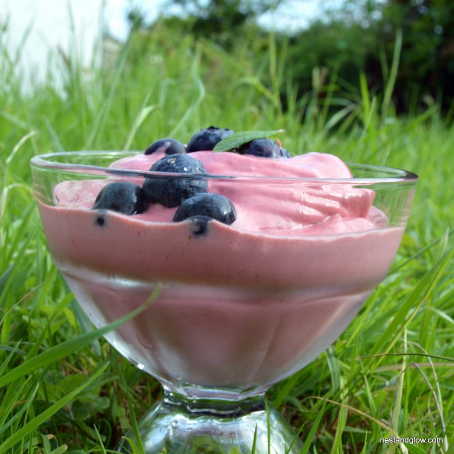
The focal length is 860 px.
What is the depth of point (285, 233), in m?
0.221
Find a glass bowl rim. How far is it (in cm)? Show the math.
Pixel: (98, 169)
Edge pixels: (30, 161), (416, 180)
Size in pixels = √((416 - 30)² + (180 - 161)²) = 386 px
Physical size ≈ 10.4 cm
Depth = focal length × physical size / size in pixels = 860 × 10.4 / 386 = 23.2 cm
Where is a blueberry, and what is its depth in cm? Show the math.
Pixel: (174, 184)
Edge pixels: (146, 195), (203, 166)
Size in pixels = √((203 - 146)² + (195 - 166)²) = 64 px
Physical size ≈ 1.6 cm
Depth = focal length × physical size / size in pixels = 860 × 1.6 / 64 = 21.5 cm
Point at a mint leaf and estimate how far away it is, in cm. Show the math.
Pixel: (243, 139)
Edge pixels: (213, 149), (283, 129)
Size in pixels = √((283 - 213)² + (149 - 129)²) = 73 px
Physical size ≈ 2.2 cm
Depth = focal length × physical size / size in pixels = 860 × 2.2 / 73 = 25.9 cm
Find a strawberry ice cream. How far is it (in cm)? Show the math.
Pixel: (227, 268)
Edge pixels: (66, 279), (393, 257)
Size in pixels = √((393 - 66)² + (279 - 257)²) = 328 px
Physical size ≈ 8.7 cm
Depth = focal length × physical size / size in pixels = 860 × 8.7 / 328 = 22.8 cm
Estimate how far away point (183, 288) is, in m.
0.221
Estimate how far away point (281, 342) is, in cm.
23.9
